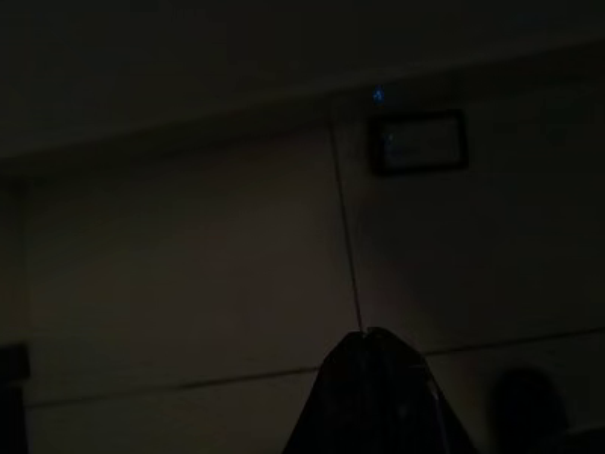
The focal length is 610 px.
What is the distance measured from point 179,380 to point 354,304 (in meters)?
0.22

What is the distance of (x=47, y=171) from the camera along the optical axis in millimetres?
751

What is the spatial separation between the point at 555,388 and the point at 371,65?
37.3cm

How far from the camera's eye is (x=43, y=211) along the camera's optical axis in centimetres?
77.7

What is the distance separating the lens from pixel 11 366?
27.34 inches

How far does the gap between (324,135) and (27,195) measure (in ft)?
1.27

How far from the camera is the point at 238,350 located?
687mm

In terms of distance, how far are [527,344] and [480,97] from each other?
269mm

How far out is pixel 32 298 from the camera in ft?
2.46

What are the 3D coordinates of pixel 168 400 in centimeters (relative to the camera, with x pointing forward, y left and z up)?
(69.7, 15.6, -20.1)

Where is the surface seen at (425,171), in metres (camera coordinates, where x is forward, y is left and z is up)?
(0.666, -0.134, 0.060)

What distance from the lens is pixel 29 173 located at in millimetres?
747

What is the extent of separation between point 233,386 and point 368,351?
2.035 feet

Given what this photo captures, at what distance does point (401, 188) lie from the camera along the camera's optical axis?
0.67 metres

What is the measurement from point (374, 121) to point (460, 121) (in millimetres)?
94

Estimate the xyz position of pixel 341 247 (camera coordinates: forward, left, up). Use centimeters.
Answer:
(67.5, -4.3, -2.3)

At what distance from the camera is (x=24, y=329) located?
28.82 inches

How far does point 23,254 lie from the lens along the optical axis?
29.90 inches
